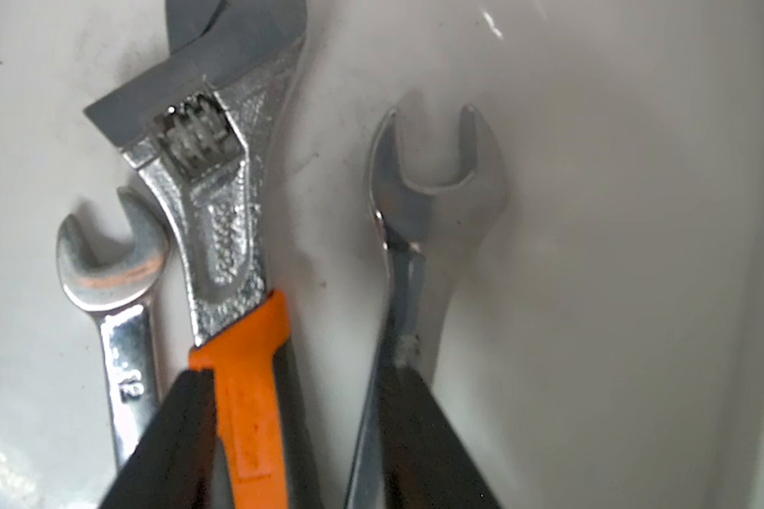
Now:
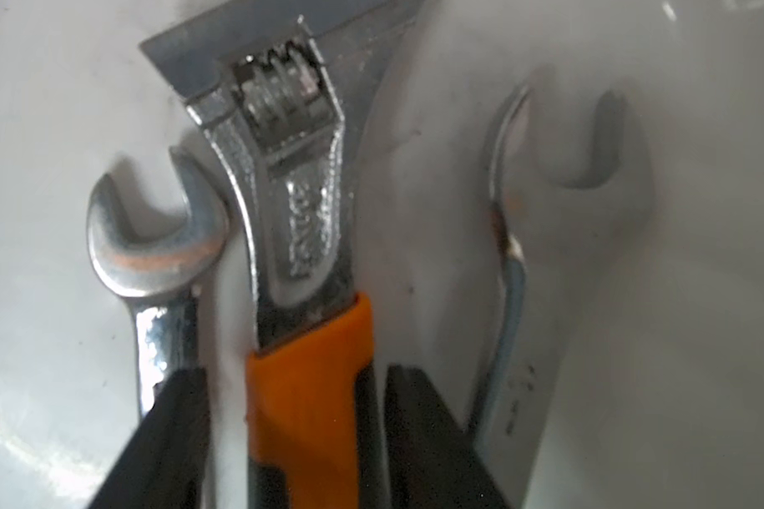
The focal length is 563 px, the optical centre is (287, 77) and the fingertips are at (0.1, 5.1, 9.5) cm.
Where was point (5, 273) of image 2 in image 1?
out of view
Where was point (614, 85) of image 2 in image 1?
[470, 100]
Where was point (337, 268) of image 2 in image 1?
[254, 269]
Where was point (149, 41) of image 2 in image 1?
[91, 106]
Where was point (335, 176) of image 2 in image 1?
[244, 196]
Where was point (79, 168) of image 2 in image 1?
[48, 212]
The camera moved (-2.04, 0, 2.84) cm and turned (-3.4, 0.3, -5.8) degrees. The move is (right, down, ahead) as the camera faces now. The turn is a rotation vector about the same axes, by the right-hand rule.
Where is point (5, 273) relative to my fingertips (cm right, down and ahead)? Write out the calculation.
In image 1: out of view, so can't triangulate
Estimated depth: about 10.8 cm
Right of the camera: about -5.4 cm
Down from the camera: about 3.5 cm
From the fingertips = (right, down, depth) - fingertips = (-5.4, 3.5, 10.8) - (0.1, 5.1, 9.5) = (-5.5, -1.6, 1.3) cm
Would the fingertips close on that exact spot? no
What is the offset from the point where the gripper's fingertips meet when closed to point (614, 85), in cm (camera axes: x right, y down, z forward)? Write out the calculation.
In image 1: (470, 100)
Lens distortion: small
Without the rotation = (470, 100) rotated by (3.4, -0.3, 5.8) degrees = (465, 85)
Parallax in x = 465 - 614 = -149 px
Pixels from centre = 465 - 287 = 178 px
Depth = (focal length * move right - pixels from centre * move ahead) / parallax = (563 * (-2.04) - 178 * 2.84) / (-149) = (-1148.52 - 505.52) / (-149) = -1654.04 / (-149) = 11.1 cm
Right of the camera = (x - centre x) * depth / focal length = (614 - 287) * 11.1 / 563 = 6.4 cm
Down from the camera = (y - centre y) * depth / focal length = (85 - 77) * 11.1 / 563 = 0.2 cm
From the fingertips = (right, down, depth) - fingertips = (6.4, 0.2, 11.1) - (0.1, 5.1, 9.5) = (6.3, -4.9, 1.6) cm
Would the fingertips close on that exact spot? no
